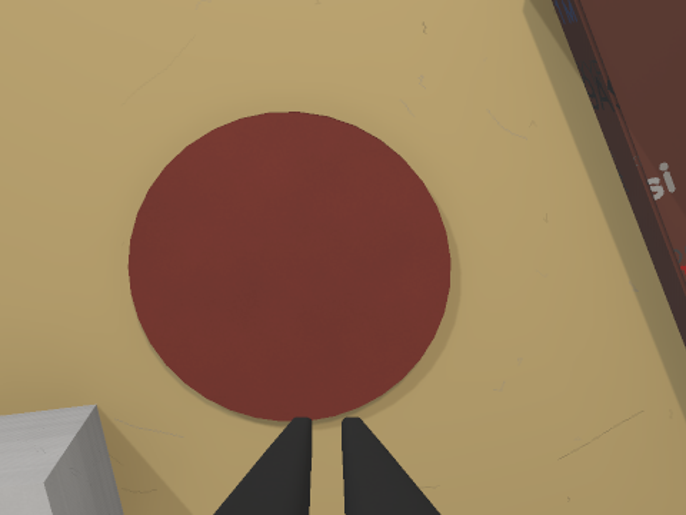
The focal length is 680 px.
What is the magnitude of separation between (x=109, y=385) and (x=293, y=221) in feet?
0.268

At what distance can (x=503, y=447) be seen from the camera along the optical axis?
226mm

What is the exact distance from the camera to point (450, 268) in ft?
0.684

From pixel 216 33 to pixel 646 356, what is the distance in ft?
0.537

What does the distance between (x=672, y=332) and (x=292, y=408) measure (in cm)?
12.1

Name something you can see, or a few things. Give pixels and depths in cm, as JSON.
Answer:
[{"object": "block", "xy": [17, 468], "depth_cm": 18.5}, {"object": "coaster", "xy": [289, 266], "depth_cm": 20.3}]

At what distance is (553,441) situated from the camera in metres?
0.225

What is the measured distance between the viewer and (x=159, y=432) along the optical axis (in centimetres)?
22.1

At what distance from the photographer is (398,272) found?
20.4 centimetres

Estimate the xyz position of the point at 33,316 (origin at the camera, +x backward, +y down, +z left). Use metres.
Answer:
(-0.209, 0.019, 0.097)

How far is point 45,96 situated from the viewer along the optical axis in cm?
19.1

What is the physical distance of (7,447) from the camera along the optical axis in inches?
7.77

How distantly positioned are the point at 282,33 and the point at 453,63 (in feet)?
0.160

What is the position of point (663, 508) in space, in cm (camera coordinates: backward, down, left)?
(-23.3, 8.5, -10.8)

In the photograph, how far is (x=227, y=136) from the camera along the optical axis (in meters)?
0.192
